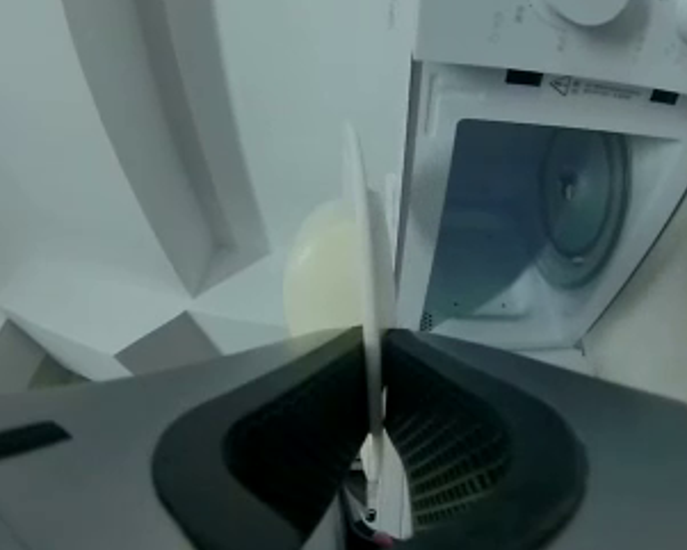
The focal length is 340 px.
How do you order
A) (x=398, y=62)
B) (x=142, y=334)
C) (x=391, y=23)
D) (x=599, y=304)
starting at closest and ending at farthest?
(x=599, y=304) → (x=391, y=23) → (x=398, y=62) → (x=142, y=334)

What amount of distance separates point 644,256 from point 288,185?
0.625 m

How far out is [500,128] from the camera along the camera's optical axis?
1.445 ft

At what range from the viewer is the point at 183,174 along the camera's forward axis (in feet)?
2.353

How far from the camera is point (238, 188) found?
2.415 feet

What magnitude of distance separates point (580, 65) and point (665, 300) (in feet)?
0.863

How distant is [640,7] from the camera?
88 millimetres

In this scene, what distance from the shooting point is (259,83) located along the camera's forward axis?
525 mm

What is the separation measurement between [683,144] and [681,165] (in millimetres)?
20

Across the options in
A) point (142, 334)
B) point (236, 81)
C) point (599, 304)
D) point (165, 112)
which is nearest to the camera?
point (599, 304)

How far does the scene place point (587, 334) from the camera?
381 millimetres

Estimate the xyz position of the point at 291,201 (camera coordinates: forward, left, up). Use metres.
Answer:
(0.744, 0.117, 0.155)

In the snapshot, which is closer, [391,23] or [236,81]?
[391,23]

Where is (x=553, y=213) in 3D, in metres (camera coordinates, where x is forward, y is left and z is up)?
(0.397, -0.273, 0.068)

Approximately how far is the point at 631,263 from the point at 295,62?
1.768 feet

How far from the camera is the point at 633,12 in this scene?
0.299ft

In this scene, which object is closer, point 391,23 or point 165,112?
point 391,23

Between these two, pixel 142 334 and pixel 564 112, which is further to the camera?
pixel 142 334

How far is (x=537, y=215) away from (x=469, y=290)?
0.150 metres

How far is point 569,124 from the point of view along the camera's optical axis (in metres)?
0.175

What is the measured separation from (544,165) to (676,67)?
335 mm

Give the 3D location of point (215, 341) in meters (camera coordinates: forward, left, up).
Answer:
(0.953, 0.342, -0.186)

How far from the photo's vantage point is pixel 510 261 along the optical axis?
493 millimetres
